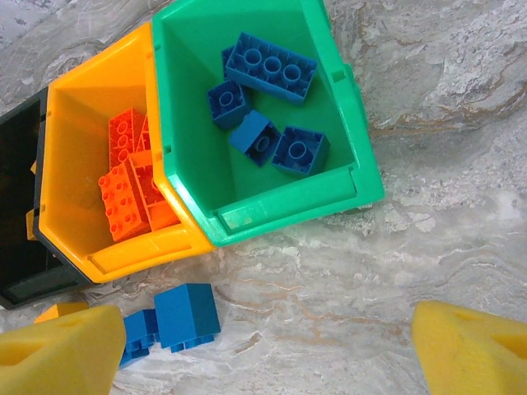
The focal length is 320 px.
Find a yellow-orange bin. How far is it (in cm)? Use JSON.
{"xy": [114, 82], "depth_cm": 28.9}
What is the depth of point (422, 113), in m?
0.22
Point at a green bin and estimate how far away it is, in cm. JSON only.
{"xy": [235, 193], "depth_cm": 26.4}
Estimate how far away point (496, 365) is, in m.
0.06
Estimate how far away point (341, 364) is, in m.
0.21
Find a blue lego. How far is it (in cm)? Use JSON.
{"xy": [262, 66], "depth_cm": 24.9}
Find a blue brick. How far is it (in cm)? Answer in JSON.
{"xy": [302, 150], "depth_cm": 23.4}
